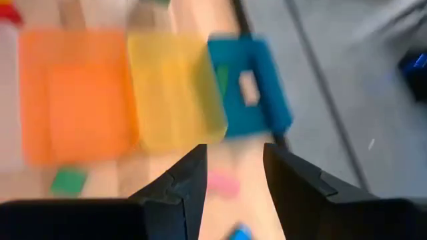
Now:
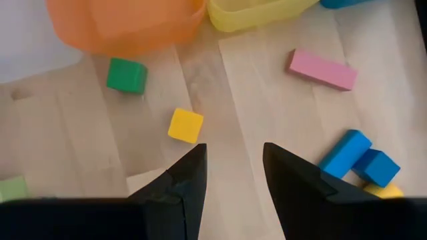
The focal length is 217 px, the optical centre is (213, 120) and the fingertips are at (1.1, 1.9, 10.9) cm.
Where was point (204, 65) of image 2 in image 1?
[135, 170]
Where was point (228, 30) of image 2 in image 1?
[156, 147]
